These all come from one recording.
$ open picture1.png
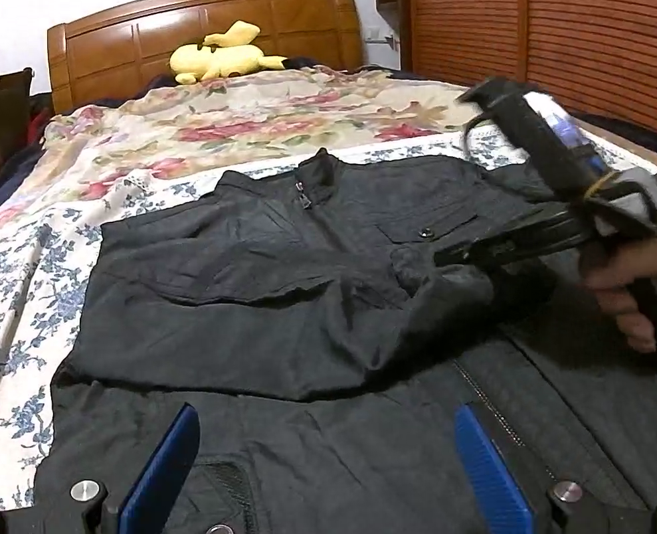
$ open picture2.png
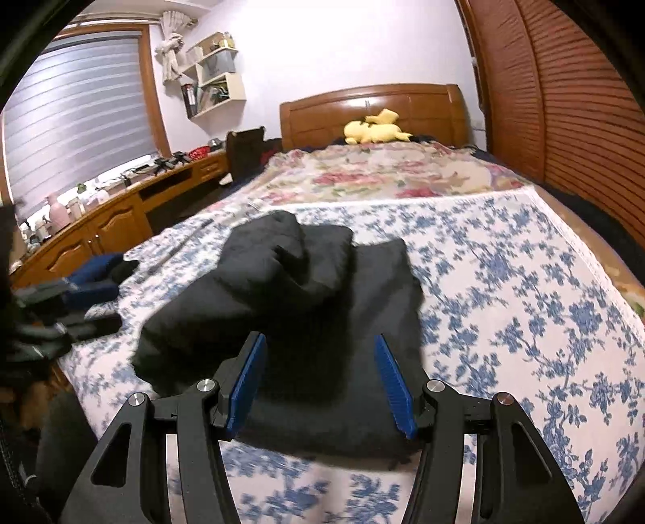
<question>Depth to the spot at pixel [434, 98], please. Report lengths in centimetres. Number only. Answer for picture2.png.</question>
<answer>157.2</answer>
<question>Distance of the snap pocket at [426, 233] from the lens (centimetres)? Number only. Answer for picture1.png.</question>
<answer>40.3</answer>
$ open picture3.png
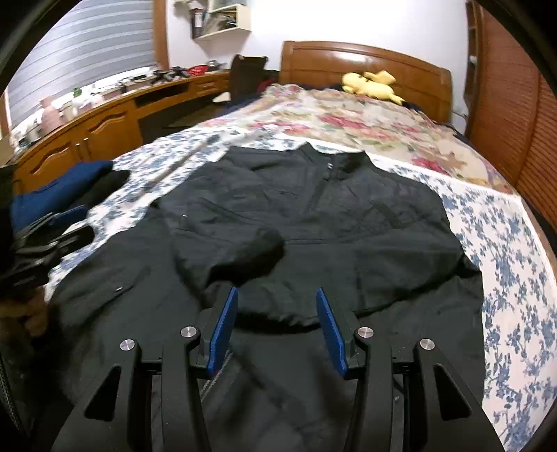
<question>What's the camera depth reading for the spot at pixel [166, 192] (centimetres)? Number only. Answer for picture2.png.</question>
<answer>141.4</answer>
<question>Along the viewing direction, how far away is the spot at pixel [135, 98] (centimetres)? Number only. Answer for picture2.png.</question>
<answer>131.3</answer>
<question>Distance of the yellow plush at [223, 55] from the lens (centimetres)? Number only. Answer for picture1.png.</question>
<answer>143.3</answer>
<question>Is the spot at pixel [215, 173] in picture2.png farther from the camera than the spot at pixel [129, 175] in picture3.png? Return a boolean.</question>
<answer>True</answer>
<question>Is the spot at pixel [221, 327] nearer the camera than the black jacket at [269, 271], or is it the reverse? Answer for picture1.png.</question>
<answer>spot at pixel [221, 327]</answer>
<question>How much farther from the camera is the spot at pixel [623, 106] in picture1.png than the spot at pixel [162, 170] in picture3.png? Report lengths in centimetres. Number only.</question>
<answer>28.8</answer>
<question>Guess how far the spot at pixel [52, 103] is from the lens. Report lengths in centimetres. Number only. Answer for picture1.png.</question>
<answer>138.1</answer>
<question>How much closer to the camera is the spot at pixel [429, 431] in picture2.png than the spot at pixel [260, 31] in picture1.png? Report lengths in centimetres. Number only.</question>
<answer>154.7</answer>
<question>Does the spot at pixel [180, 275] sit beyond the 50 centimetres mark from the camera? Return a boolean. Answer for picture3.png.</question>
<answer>False</answer>
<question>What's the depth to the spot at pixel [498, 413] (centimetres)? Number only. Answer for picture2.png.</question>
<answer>6.1</answer>
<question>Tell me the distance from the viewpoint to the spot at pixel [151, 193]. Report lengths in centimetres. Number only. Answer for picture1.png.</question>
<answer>57.5</answer>
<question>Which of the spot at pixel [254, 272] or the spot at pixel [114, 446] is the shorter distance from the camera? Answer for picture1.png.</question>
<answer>spot at pixel [114, 446]</answer>
